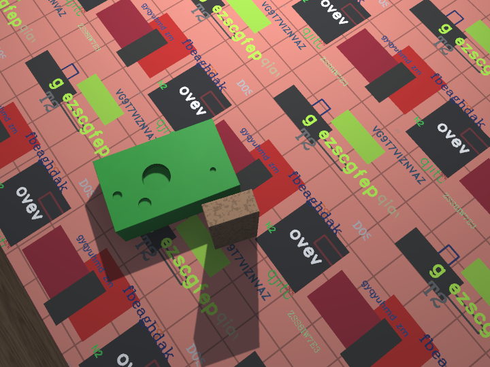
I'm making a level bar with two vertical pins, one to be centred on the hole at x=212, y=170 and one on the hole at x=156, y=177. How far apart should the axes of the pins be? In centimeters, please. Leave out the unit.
8
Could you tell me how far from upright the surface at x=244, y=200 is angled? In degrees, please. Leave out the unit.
90
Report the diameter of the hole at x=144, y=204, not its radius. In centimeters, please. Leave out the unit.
2
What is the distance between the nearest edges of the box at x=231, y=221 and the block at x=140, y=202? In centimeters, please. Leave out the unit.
3
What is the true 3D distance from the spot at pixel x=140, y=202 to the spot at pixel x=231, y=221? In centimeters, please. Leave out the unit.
15
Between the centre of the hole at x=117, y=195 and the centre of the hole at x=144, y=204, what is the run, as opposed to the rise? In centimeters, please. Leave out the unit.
4
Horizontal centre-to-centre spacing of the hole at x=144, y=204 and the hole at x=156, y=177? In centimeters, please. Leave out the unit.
4
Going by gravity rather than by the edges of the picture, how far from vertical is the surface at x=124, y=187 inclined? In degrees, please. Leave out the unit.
90
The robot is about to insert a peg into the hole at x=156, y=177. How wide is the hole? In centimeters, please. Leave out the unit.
4
